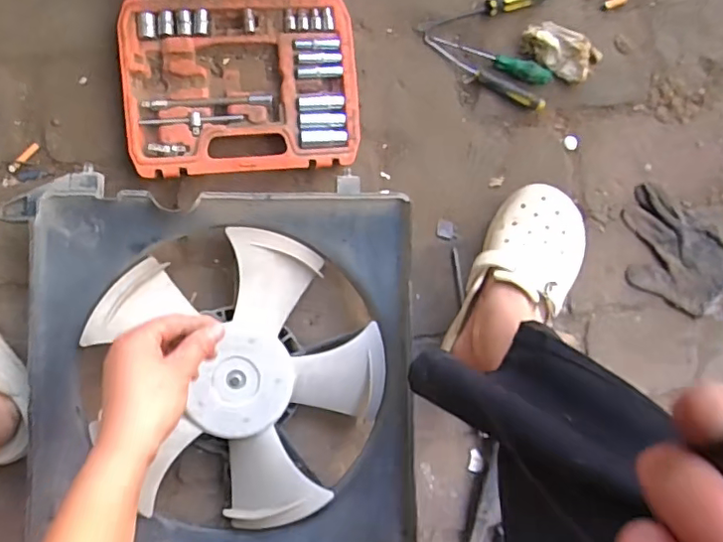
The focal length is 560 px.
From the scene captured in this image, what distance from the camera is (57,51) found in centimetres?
60.0

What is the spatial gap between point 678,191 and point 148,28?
662 millimetres

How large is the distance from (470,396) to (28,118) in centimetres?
53.9

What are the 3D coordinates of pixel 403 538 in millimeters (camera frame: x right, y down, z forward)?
(43, 271, 575)

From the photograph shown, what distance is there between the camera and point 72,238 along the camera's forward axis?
54.8 centimetres

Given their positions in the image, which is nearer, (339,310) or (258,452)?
(258,452)

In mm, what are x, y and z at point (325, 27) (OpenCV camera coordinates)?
(-41, -272, 628)

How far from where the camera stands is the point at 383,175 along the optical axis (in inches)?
26.28

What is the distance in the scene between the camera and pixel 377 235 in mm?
596

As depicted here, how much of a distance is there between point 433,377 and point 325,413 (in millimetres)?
234

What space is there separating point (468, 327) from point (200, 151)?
1.128 ft

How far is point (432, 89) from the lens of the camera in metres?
0.68

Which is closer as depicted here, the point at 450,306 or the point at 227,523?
the point at 227,523

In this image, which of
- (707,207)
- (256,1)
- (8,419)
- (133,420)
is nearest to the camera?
(133,420)

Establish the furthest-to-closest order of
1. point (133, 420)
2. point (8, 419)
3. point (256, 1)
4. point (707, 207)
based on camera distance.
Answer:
point (707, 207) → point (256, 1) → point (8, 419) → point (133, 420)

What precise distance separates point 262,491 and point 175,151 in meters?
0.37

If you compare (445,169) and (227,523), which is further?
(445,169)

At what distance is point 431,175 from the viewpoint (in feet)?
2.21

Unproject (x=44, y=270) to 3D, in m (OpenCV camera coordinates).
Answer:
(-0.305, 0.000, 0.529)

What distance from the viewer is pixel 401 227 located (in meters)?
0.59

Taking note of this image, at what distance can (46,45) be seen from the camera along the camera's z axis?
1.961 feet

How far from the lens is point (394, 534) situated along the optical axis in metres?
0.58

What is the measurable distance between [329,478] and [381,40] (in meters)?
0.51
